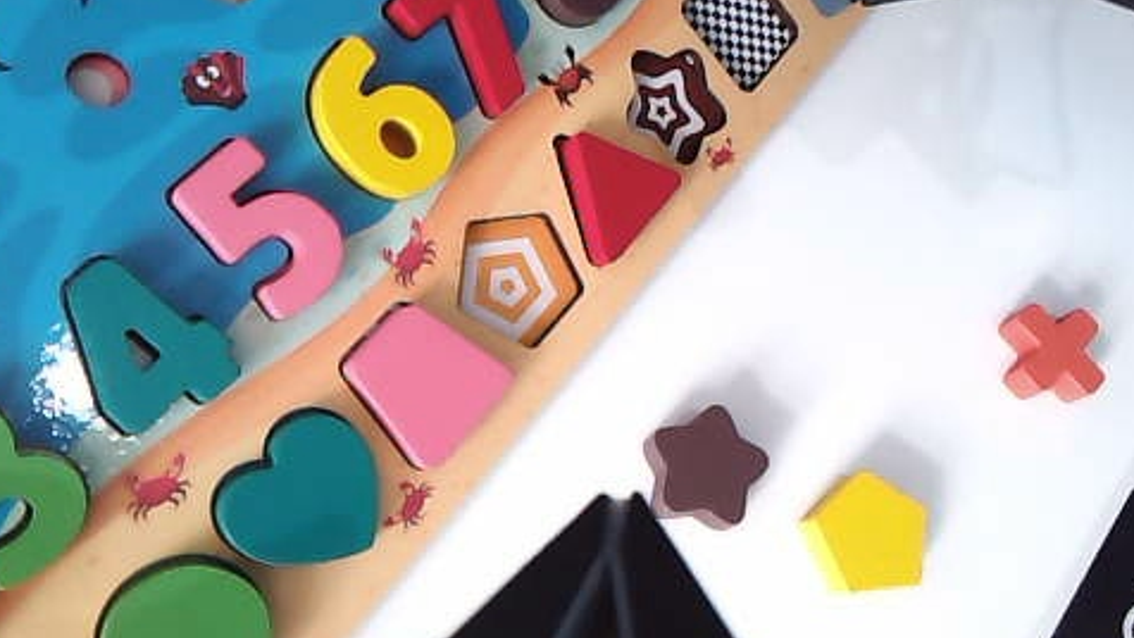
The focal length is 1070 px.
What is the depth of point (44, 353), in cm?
23.0
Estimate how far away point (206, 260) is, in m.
0.248
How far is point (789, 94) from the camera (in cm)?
34.1
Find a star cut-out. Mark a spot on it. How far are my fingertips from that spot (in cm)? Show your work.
Where the fingertips would meet: pixel (628, 527), depth ≈ 13.7 cm
Star cut-out: pixel (706, 467), depth ≈ 29.4 cm
Ahead = object depth - fingertip depth = 29.4 - 13.7 = 15.7 cm
Right of the fingertips ≈ 1.5 cm
Down from the fingertips ≈ 0.7 cm
Straight-line distance = √(ahead² + right² + down²) = √(15.7² + 1.5² + 0.7²) = 15.8 cm
